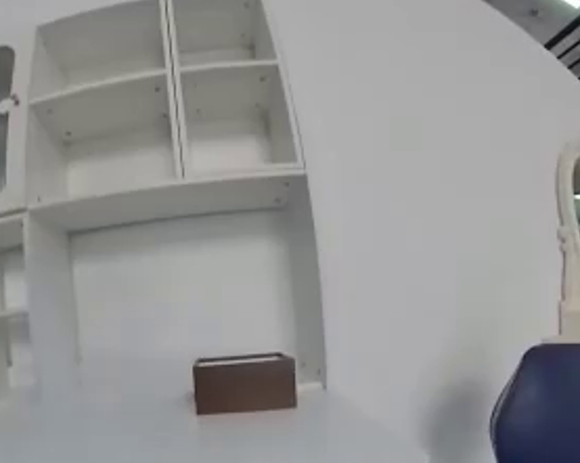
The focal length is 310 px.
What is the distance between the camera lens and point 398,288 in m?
1.011

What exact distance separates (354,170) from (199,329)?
691 millimetres

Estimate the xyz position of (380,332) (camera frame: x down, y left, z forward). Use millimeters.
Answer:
(295, -286, 964)

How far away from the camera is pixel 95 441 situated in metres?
0.350

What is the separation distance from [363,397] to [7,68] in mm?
1470

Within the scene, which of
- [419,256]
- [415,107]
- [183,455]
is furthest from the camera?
[415,107]

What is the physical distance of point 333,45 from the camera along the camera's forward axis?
3.870 ft

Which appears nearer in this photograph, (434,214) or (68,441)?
(68,441)

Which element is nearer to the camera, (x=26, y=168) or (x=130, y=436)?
(x=130, y=436)

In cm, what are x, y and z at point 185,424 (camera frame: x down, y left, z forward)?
(33.0, 16.8, 45.3)

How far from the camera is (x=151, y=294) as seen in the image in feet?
2.741

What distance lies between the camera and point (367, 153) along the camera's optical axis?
109.1cm

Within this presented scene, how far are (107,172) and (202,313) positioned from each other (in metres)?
0.532

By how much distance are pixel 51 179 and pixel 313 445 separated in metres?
0.923

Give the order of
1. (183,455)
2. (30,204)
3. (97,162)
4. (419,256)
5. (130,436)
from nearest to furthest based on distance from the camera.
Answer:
(183,455), (130,436), (30,204), (97,162), (419,256)

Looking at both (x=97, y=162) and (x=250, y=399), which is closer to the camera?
(x=250, y=399)

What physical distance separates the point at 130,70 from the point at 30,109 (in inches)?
16.17

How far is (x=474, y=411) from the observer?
993 mm

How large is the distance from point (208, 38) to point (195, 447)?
3.802 feet

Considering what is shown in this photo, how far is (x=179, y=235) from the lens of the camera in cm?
89.5

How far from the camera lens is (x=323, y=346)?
0.698 meters

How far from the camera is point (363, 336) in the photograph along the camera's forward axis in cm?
94.7

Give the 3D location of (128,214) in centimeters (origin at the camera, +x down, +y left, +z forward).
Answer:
(-6.3, 43.4, 80.6)
